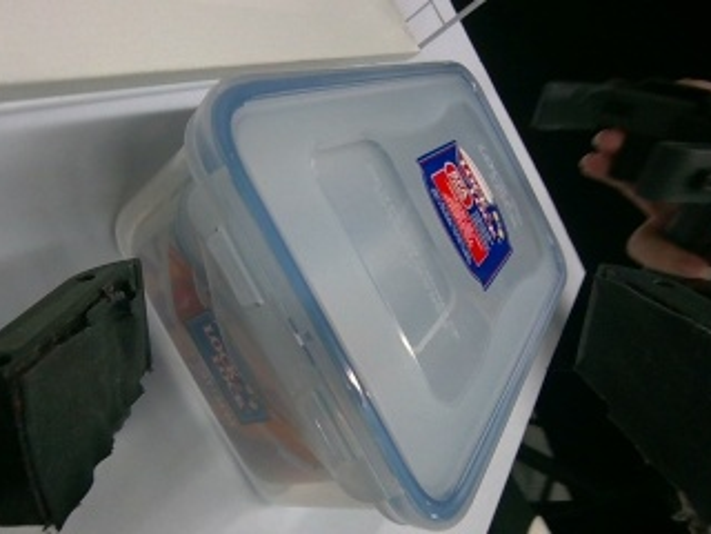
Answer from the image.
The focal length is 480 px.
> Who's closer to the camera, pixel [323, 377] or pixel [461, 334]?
pixel [323, 377]
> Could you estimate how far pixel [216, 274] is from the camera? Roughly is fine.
12 cm
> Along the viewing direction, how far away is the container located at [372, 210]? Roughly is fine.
14 cm
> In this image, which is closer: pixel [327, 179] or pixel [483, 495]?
pixel [327, 179]
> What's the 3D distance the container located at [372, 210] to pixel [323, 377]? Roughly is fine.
5 cm
